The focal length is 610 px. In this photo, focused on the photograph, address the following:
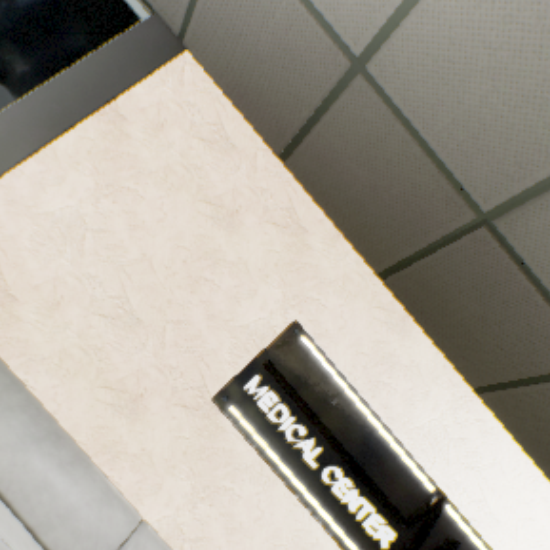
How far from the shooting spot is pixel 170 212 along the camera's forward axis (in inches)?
150

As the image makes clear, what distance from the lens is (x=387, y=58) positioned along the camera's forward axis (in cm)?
320

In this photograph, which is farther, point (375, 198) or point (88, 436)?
point (375, 198)

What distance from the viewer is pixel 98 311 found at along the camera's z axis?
11.3 feet

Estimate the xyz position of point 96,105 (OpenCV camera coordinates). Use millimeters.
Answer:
(-1106, -1003, 3799)

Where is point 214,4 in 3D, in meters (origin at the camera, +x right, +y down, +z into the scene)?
(-0.38, -1.51, 3.77)

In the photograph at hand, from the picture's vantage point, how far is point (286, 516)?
11.5 ft

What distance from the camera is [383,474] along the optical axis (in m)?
3.76

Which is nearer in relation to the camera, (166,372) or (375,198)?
(166,372)

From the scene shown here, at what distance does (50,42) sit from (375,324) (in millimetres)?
2725

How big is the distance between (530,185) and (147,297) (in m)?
2.04

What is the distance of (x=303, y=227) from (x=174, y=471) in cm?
179

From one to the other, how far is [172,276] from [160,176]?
65cm

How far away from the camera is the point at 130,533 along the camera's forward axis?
2.93 metres

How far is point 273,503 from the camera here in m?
3.49

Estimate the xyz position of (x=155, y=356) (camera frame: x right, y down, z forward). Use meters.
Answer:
(-0.71, 0.49, 3.48)

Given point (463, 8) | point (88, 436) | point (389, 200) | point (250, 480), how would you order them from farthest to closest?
point (389, 200)
point (250, 480)
point (88, 436)
point (463, 8)

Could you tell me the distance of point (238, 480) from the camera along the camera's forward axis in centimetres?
345

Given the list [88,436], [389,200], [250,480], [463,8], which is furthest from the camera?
[389,200]

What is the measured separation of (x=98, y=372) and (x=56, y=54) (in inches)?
79.8

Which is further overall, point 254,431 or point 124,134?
point 124,134

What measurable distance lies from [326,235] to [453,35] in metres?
1.53

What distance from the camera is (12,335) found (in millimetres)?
3207
